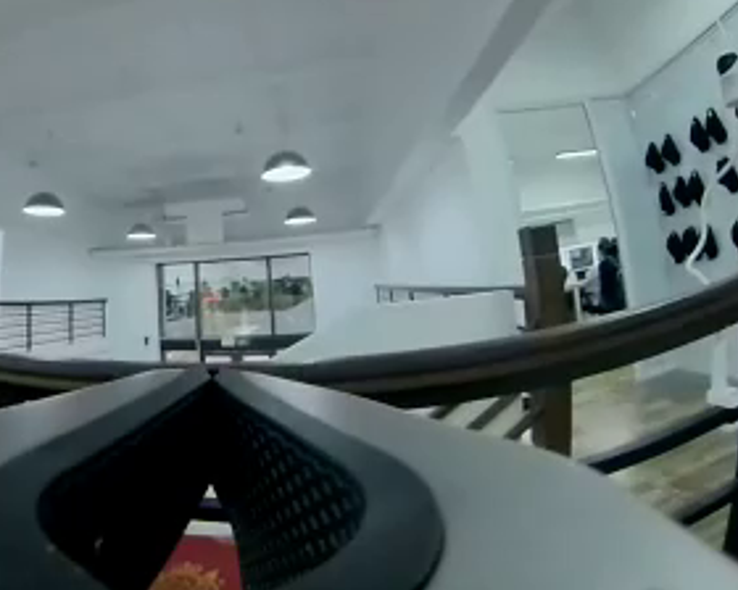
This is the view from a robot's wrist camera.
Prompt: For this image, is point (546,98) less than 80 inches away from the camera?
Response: no

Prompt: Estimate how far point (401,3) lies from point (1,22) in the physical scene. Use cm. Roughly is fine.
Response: roughly 347 centimetres

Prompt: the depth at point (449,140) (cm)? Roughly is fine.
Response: roughly 334 centimetres

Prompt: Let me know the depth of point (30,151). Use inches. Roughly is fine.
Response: roughly 141 inches

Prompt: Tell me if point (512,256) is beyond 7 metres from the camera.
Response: no

